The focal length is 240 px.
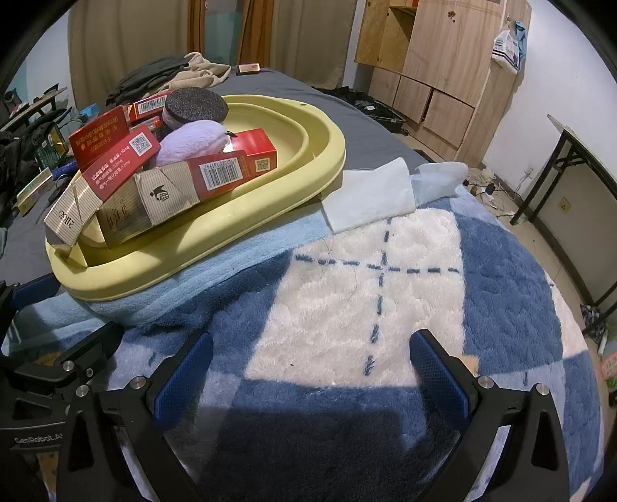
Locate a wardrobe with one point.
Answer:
(444, 70)

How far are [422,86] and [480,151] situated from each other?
586 millimetres

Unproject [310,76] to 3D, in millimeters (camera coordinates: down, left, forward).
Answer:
(-1381, -13, 1451)

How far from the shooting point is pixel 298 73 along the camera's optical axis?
4.560 ft

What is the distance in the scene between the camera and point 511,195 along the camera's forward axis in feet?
3.828

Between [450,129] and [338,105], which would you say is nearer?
[338,105]

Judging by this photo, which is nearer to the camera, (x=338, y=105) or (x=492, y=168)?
(x=338, y=105)

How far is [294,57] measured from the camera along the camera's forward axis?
4.027 feet

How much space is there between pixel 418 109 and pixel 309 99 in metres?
1.440

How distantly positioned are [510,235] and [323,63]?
187.8 centimetres

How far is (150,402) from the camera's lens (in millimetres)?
57

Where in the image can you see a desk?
[578, 159]

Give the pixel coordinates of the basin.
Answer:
(270, 185)

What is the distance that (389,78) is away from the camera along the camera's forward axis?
1360 millimetres

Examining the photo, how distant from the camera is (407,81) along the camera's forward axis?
4.085 feet

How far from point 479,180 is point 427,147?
41.7cm

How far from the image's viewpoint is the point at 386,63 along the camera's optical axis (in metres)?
1.309

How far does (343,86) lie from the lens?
1.631 m

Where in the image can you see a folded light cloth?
(370,197)

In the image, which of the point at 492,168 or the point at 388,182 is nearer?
the point at 388,182

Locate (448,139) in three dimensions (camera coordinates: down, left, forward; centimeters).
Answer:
(-75.3, -88.0, 120.3)
